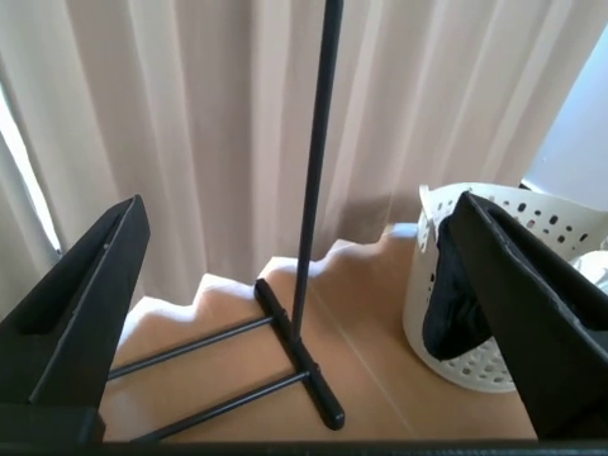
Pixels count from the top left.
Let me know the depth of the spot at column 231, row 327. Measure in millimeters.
1025 millimeters
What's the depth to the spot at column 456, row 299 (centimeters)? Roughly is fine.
73 centimeters
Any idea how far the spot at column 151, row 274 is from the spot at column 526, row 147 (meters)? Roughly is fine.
1.19 meters
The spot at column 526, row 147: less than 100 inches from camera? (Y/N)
Y
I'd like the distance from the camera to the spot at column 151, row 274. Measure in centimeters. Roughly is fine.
95 centimeters
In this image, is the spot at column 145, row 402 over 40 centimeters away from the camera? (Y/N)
Y
